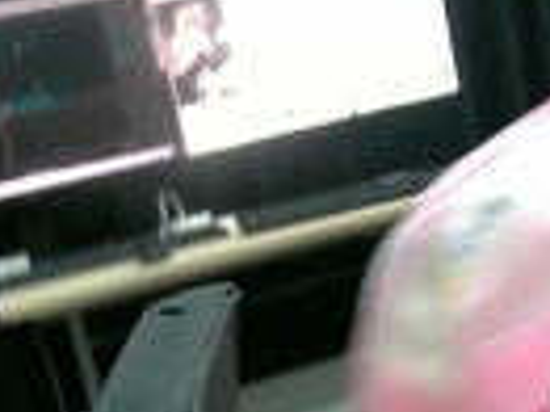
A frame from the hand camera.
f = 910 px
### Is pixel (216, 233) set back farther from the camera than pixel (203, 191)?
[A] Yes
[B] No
B

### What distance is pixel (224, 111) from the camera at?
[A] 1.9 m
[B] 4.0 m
A

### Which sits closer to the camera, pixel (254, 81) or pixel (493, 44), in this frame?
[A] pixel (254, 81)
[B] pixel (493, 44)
A

